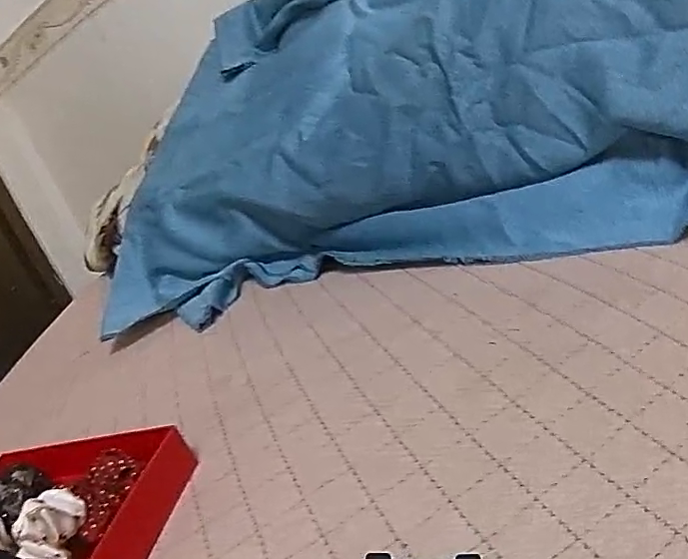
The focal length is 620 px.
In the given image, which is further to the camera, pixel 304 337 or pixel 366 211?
pixel 366 211

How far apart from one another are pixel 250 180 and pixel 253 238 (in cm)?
7.1

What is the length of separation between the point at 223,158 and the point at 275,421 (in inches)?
16.05

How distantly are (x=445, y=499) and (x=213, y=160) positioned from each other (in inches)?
22.32

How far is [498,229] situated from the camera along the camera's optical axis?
21.18 inches

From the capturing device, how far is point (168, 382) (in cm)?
57.0

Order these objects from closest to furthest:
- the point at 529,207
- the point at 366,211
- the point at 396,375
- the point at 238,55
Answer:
the point at 396,375
the point at 529,207
the point at 366,211
the point at 238,55

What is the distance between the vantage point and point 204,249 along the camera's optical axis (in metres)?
0.720

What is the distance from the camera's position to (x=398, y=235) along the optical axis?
0.607 meters

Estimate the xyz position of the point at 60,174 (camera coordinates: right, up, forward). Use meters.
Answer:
(-0.661, 0.272, 1.318)

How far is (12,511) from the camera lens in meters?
0.405

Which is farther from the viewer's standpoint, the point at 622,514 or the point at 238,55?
the point at 238,55

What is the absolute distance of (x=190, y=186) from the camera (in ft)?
2.418

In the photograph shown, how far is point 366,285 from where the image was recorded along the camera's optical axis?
57.8 cm

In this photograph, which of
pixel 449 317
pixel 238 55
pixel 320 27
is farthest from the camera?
pixel 238 55

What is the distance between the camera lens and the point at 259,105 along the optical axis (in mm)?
765

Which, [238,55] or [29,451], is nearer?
[29,451]

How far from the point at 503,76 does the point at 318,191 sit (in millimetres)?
221

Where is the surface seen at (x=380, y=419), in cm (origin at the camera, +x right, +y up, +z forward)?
(2.3, -9.0, 38.4)

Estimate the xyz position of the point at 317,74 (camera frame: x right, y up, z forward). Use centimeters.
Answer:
(-3.5, 24.1, 68.7)

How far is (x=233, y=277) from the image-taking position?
689 millimetres

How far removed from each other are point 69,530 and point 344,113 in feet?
1.488

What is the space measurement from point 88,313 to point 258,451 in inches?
22.76
